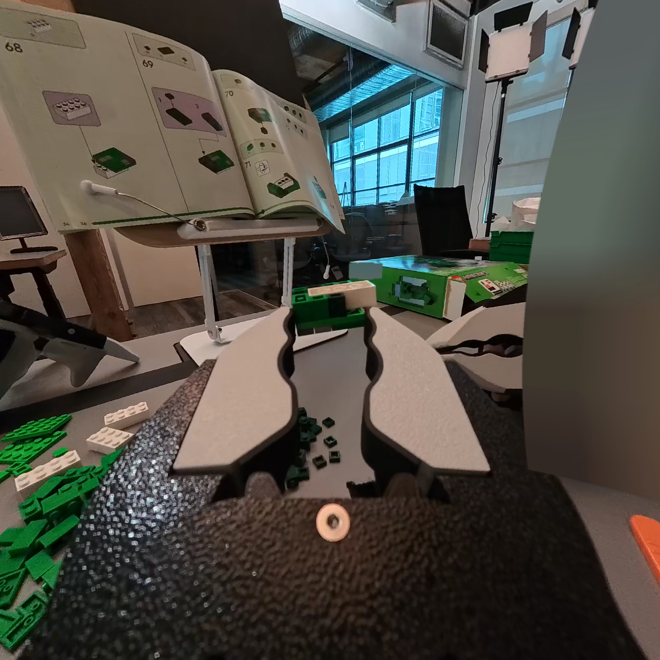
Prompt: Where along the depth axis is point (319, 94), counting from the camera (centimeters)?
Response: 458

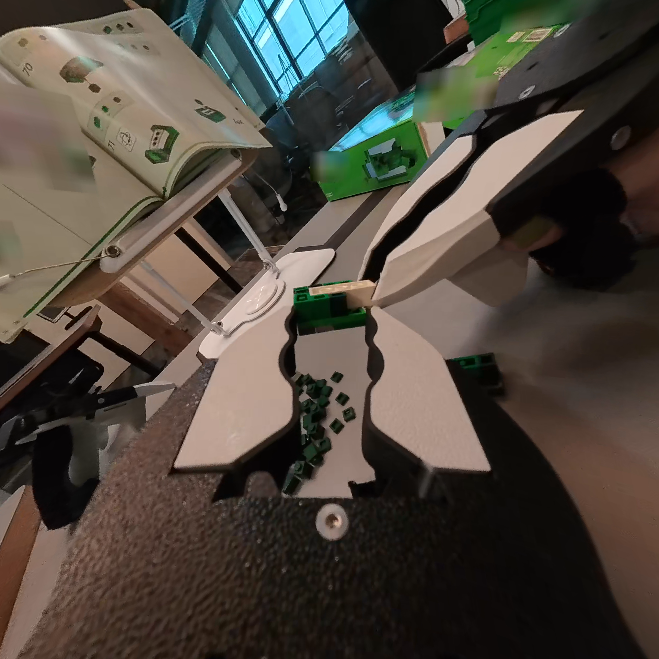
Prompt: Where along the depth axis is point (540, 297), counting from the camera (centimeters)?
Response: 17

